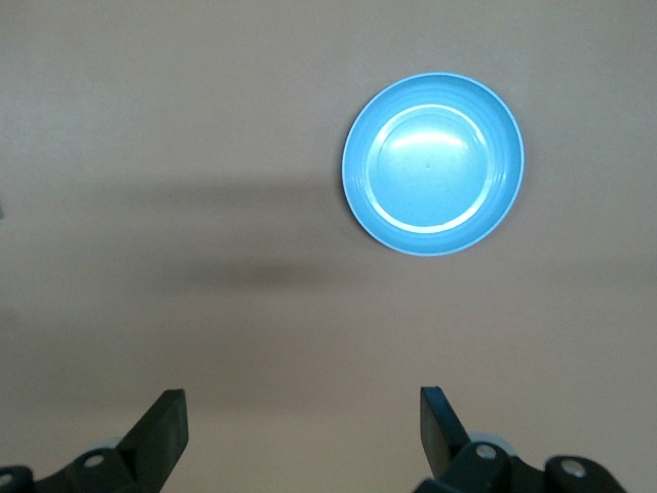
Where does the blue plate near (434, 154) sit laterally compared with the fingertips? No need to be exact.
13 centimeters to the right
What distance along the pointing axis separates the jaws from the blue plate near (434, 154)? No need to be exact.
about 30 centimeters
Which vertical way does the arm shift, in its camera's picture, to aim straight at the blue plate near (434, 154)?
up
